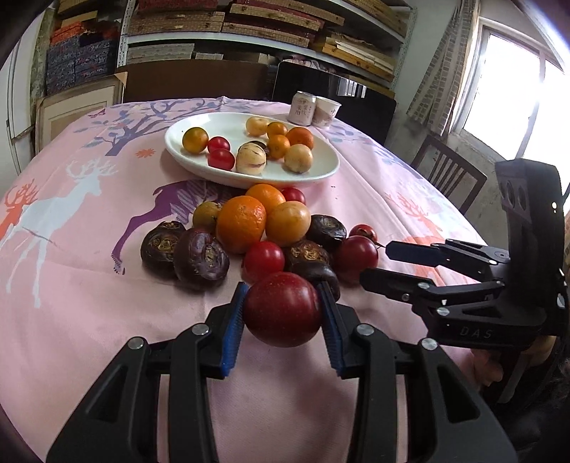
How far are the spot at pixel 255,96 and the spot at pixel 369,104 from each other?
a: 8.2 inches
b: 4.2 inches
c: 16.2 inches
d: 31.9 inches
d
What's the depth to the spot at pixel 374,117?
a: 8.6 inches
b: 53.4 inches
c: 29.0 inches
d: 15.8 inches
b
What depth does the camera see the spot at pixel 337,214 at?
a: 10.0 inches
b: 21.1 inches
a
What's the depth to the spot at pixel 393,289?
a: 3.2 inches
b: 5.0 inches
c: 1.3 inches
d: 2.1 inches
b
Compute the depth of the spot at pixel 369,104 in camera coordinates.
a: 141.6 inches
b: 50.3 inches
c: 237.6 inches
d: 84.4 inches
b
